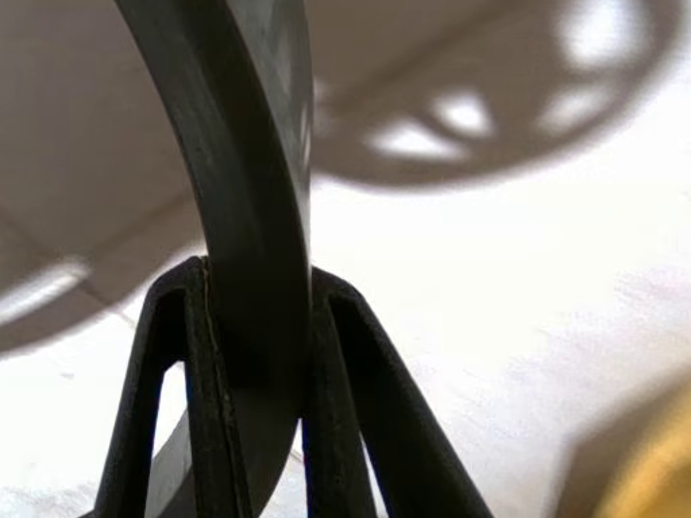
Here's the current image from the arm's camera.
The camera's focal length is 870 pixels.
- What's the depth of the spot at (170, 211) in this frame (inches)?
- about 8.1 inches
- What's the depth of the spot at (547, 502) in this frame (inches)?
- about 12.9 inches
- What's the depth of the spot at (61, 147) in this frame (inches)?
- about 7.4 inches
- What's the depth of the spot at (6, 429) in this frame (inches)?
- about 10.1 inches
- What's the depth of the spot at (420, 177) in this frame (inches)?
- about 8.3 inches
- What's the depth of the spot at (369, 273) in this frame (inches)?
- about 9.0 inches
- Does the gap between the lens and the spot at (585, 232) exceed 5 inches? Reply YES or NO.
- YES
